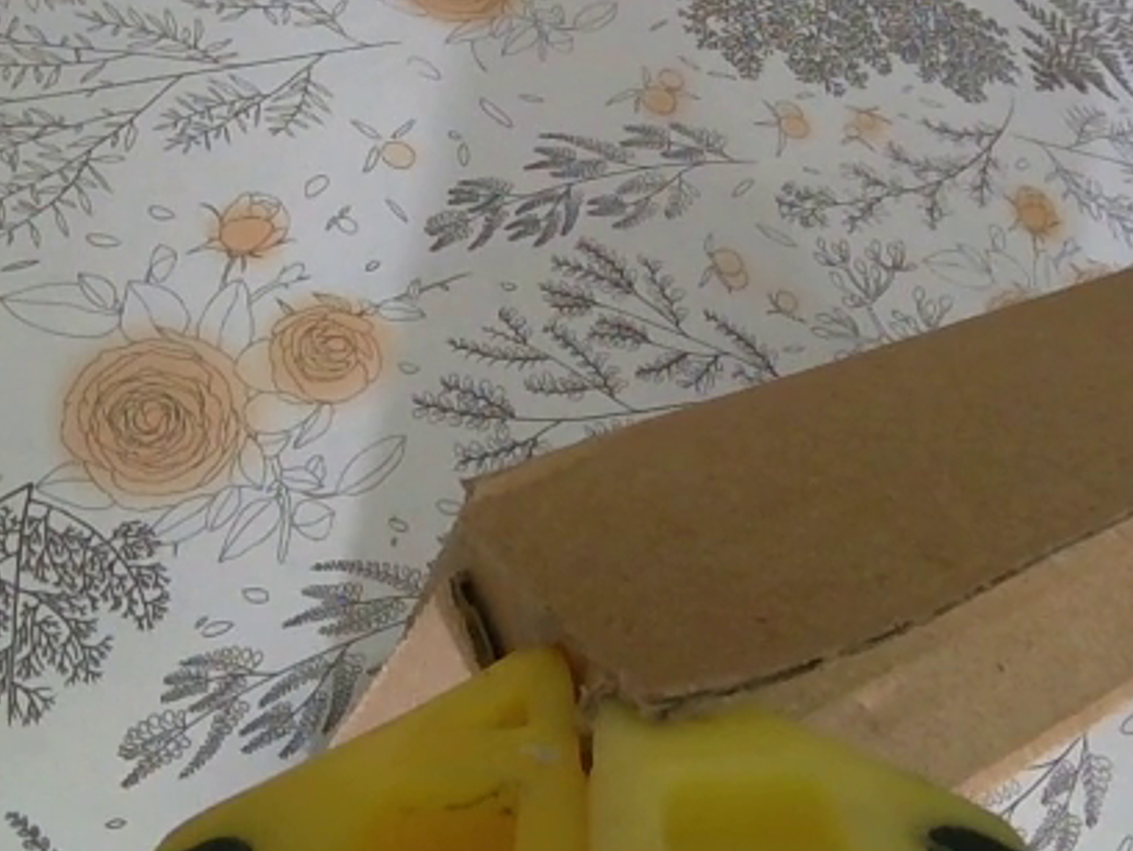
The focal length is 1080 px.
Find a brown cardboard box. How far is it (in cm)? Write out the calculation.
Location: (937, 544)
Edges: (864, 356), (995, 773)
Apparent span = sqrt((995 - 864)^2 + (773 - 356)^2) = 437 px
Actual span ≈ 5.0 cm
Depth = focal length * actual span / apparent span = 1080 * 5.0 / 437 = 12.4 cm
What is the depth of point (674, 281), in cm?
30.6
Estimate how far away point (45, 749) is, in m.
0.203
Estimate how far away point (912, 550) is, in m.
0.112
